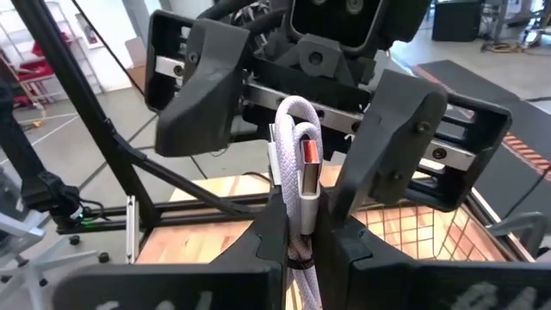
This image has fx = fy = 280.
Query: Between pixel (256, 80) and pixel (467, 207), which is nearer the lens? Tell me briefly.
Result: Pixel (256, 80) is the nearer one.
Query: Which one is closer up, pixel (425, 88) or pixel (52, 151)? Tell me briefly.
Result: The closer one is pixel (425, 88).
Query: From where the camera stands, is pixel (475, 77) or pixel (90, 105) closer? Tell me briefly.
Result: Pixel (90, 105) is closest.
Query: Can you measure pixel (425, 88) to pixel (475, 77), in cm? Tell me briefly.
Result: Somewhere around 387 centimeters.
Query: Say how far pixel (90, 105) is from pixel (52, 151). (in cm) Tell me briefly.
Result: About 381 centimeters apart.
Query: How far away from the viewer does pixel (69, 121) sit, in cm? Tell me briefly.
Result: About 435 centimeters from the camera.
